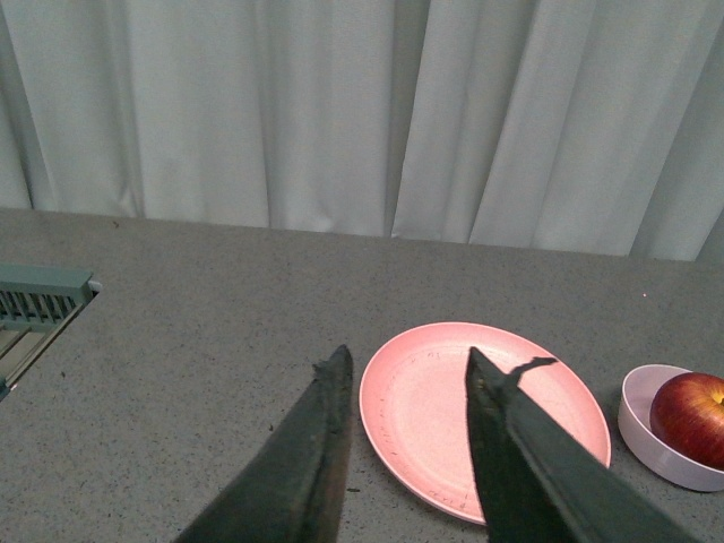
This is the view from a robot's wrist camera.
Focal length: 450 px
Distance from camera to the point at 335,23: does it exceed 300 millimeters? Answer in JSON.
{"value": true}
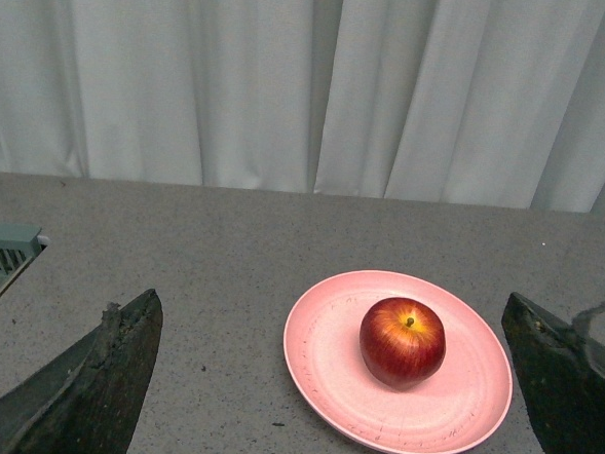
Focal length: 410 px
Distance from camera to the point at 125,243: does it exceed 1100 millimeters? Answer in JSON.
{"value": false}
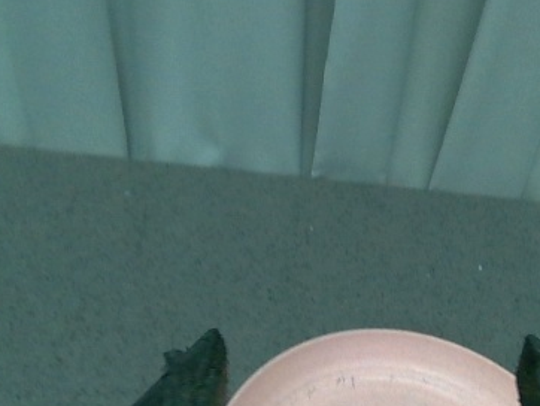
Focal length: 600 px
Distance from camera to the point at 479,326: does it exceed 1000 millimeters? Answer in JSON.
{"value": false}
